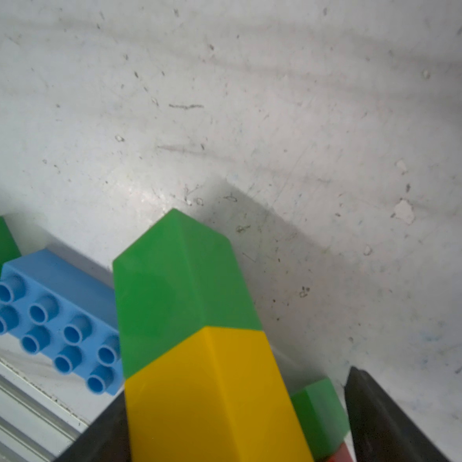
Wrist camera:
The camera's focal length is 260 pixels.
Cam-frame end effector up/down to face the blue brick: Up
the blue brick side-to-side offset from the gripper axis: Left by 8.2 centimeters
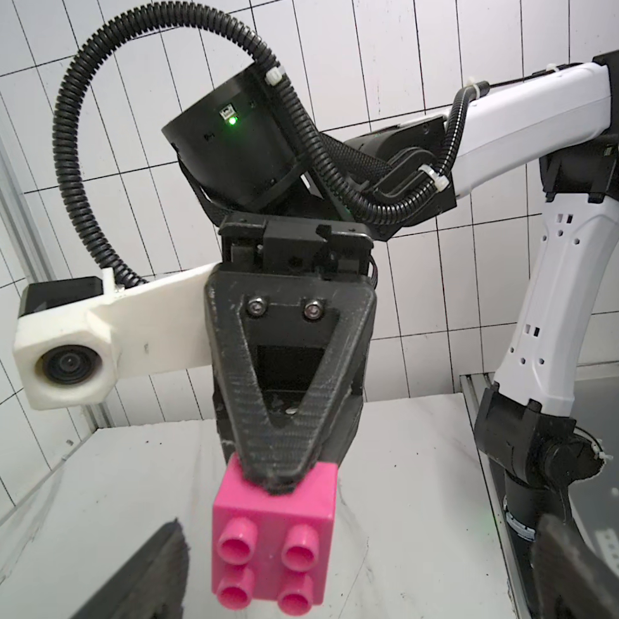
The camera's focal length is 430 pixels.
the pink brick side-to-side offset from the gripper axis: Left by 1.9 centimeters
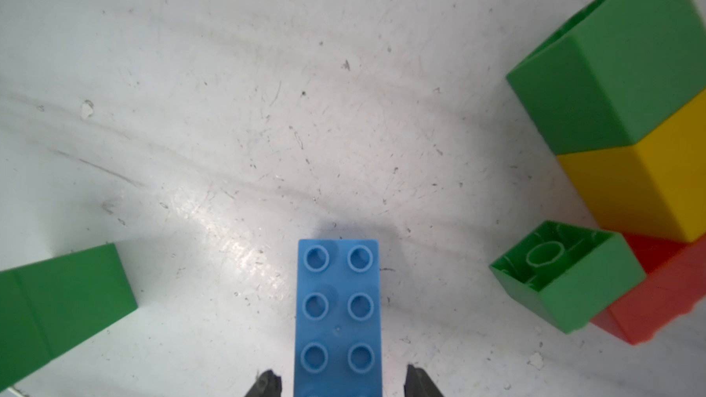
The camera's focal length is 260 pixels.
the green brick at (630, 59) side-to-side offset from the gripper axis: Right by 8.6 centimeters
